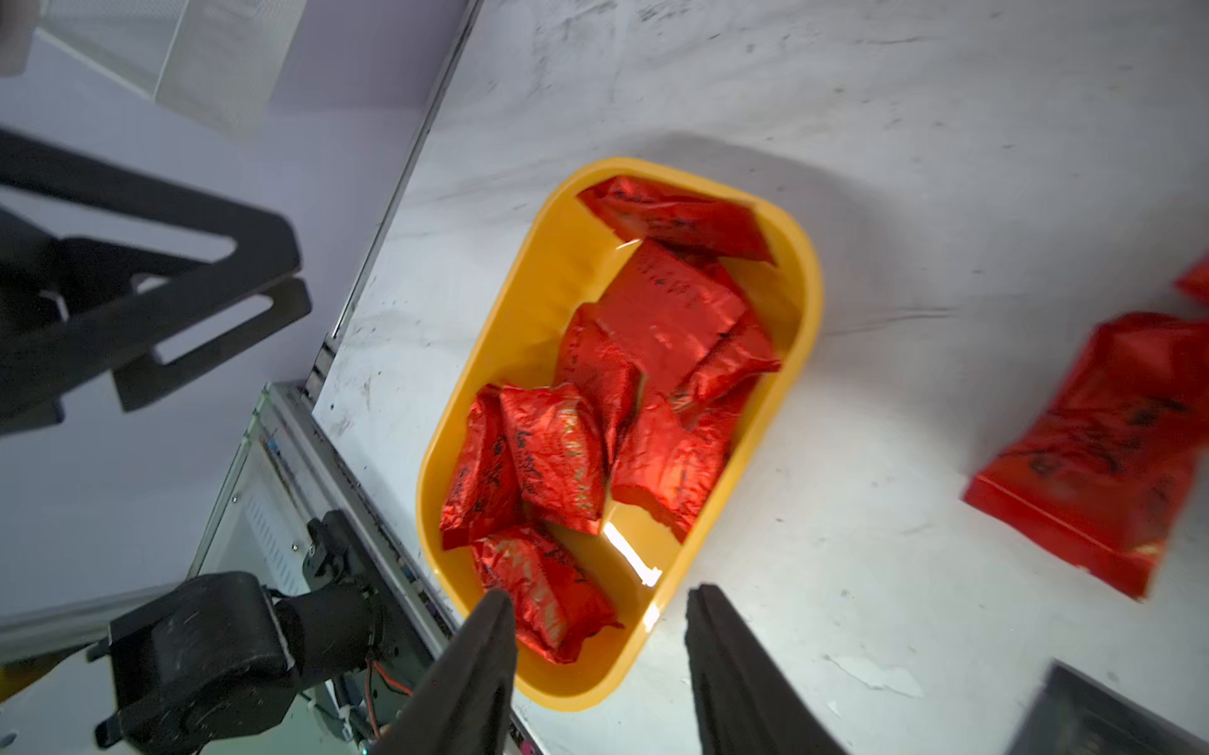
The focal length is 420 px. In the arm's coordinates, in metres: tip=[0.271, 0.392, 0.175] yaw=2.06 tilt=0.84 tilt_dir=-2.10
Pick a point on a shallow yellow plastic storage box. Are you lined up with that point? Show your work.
Shallow yellow plastic storage box: at (573, 255)
Going straight down, the gripper lands at: (748, 532)
Offset right in the image ≈ -0.089 m
Offset up in the image ≈ 0.154 m
Image right, in the arm's axes = (cos(yaw), sin(yaw)) = (cos(2.06), sin(2.06)) = (-0.470, 0.883)
Image up, in the arm's axes = (-sin(yaw), cos(yaw)) = (-0.883, -0.470)
Move = offset right × image right + offset up × image up = -0.089 × (-0.470, 0.883) + 0.154 × (-0.883, -0.470) = (-0.094, -0.151) m
New position = tip + move = (0.271, 0.392) + (-0.094, -0.151) = (0.177, 0.241) m
Distance to move = √((-0.094)² + (-0.151)²) = 0.178 m
Lined up (within 0.02 m)? 0.178 ≥ 0.02, so no
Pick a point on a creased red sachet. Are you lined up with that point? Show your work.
Creased red sachet: at (560, 604)
Going straight down, the gripper lands at: (748, 532)
Offset right in the image ≈ -0.089 m
Offset up in the image ≈ -0.035 m
Image right, in the arm's axes = (cos(yaw), sin(yaw)) = (cos(2.06), sin(2.06)) = (-0.470, 0.883)
Image up, in the arm's axes = (-sin(yaw), cos(yaw)) = (-0.883, -0.470)
Move = offset right × image right + offset up × image up = -0.089 × (-0.470, 0.883) + (-0.035) × (-0.883, -0.470) = (0.073, -0.062) m
New position = tip + move = (0.271, 0.392) + (0.073, -0.062) = (0.344, 0.330) m
Distance to move = √(0.073² + (-0.062)²) = 0.096 m
Lined up (within 0.02 m)? 0.096 ≥ 0.02, so no
